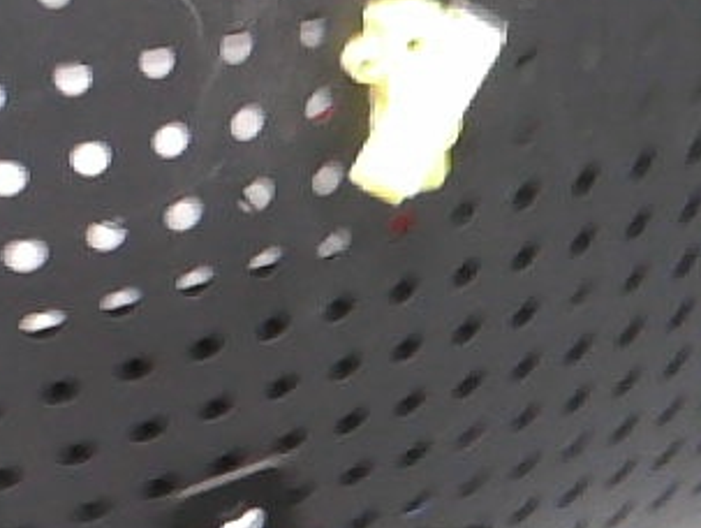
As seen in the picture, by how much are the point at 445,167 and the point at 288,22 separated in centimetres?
4.9

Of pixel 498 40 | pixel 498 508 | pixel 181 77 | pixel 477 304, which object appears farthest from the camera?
pixel 498 508

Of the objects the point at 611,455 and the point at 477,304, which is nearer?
the point at 477,304

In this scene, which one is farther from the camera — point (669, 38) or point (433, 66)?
point (669, 38)

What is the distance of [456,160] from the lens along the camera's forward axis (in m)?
0.25

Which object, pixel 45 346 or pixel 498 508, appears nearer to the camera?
pixel 45 346

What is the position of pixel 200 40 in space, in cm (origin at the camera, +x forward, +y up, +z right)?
(21.9, 4.2, -2.8)

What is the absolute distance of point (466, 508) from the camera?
11.68 inches

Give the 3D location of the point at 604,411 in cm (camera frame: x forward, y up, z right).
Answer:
(30.3, -3.9, 6.7)

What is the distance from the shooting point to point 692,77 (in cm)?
27.1

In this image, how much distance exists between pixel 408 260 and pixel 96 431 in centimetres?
7.8

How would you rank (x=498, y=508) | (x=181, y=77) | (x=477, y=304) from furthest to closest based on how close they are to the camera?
(x=498, y=508), (x=477, y=304), (x=181, y=77)

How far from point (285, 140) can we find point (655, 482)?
0.16 m

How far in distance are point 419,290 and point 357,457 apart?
45 millimetres

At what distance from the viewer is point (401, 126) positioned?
0.23 m

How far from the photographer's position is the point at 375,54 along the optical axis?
0.748 ft

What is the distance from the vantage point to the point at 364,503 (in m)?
0.28

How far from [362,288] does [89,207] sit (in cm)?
6.5

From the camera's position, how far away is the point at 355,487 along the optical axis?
0.28 meters

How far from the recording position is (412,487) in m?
0.29

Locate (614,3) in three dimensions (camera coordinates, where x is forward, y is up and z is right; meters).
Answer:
(0.254, 0.057, 0.057)

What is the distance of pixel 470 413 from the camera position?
0.28 meters
